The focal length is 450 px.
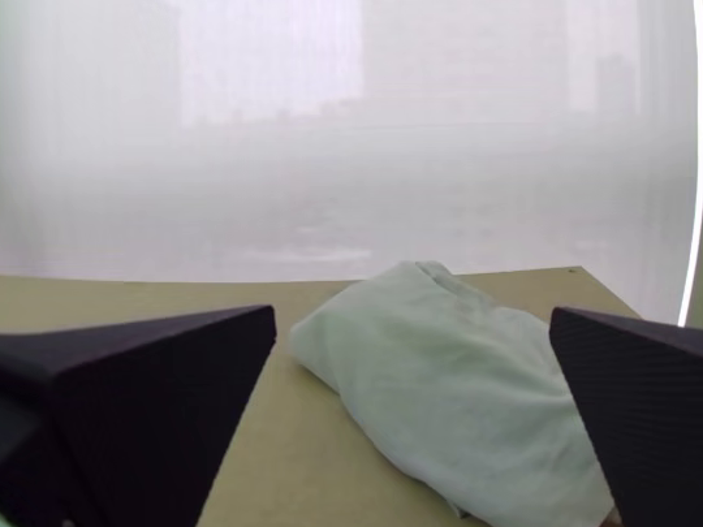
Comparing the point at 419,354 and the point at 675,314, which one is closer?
the point at 419,354

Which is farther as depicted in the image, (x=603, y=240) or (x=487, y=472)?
(x=603, y=240)

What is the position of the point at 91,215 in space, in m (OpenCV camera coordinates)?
(-0.476, -0.070, 0.712)

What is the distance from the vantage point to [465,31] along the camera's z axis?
0.570m

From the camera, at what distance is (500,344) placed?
29.2 centimetres

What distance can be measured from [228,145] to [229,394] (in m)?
0.623

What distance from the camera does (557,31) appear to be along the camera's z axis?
1.818ft

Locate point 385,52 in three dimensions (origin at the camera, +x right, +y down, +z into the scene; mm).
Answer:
(44, -302, 591)

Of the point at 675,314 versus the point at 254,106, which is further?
the point at 675,314

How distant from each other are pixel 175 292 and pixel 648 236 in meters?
0.751

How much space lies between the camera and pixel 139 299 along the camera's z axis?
0.538 meters

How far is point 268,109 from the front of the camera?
0.632 meters

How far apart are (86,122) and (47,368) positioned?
0.790 m

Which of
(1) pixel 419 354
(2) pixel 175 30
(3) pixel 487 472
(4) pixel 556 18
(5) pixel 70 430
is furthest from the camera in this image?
(2) pixel 175 30

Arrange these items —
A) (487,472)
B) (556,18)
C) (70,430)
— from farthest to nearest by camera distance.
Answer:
(556,18), (487,472), (70,430)

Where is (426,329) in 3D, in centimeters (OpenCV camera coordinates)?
(5.3, 4.8, 31.8)

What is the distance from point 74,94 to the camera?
0.645 meters

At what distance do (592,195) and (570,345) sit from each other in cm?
64.7

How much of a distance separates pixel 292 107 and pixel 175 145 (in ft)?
0.668

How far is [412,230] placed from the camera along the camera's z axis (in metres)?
0.673

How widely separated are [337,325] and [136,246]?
1.722 feet

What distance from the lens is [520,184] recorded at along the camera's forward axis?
2.091ft

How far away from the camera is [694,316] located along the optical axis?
695 millimetres
